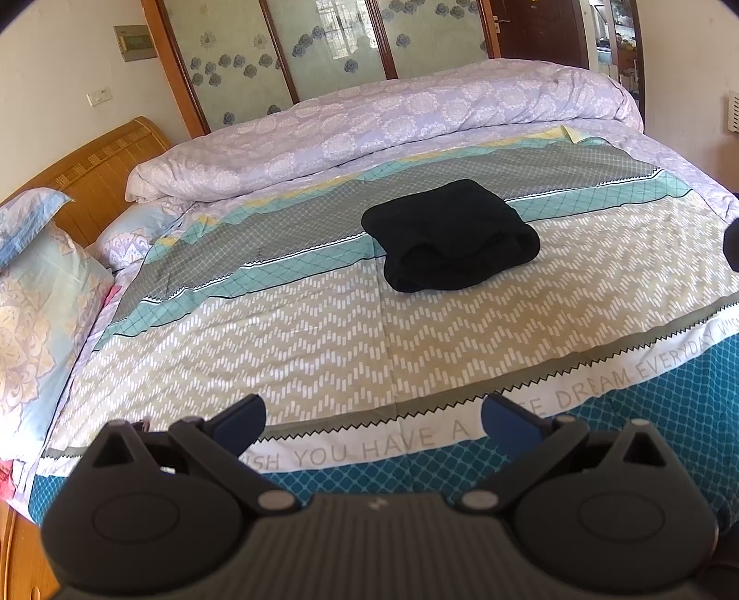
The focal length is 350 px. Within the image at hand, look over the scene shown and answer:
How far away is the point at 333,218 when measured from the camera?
63.9 cm

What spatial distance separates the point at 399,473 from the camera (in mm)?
268

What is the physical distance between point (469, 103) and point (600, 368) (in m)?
0.89

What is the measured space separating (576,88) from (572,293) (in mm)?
880

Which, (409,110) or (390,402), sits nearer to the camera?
(390,402)

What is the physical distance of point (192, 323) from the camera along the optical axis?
0.50 meters

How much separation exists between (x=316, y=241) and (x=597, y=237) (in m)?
0.47

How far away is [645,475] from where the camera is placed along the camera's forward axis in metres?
0.05

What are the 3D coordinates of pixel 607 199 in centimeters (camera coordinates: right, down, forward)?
(40.6, -21.0, 48.6)

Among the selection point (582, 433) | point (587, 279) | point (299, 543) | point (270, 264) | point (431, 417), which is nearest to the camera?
point (299, 543)

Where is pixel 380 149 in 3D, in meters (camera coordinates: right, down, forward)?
(0.007, -0.486, 0.912)

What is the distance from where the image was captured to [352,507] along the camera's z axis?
0.06 meters

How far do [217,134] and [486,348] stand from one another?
5.053 ft

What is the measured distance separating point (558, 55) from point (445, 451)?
8.989ft

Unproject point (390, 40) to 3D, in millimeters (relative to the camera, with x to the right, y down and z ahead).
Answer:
(70, -1649, 1558)

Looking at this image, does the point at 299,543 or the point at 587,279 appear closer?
the point at 299,543

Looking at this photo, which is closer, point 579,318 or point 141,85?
point 579,318

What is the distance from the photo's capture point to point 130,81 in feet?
3.83

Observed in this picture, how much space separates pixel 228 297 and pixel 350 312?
0.779 ft

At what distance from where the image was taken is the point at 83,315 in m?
0.59

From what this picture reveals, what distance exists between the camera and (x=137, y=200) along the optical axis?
0.97m

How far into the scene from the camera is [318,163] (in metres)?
0.91

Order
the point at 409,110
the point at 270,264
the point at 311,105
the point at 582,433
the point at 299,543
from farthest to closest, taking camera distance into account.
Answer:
the point at 311,105
the point at 409,110
the point at 270,264
the point at 582,433
the point at 299,543
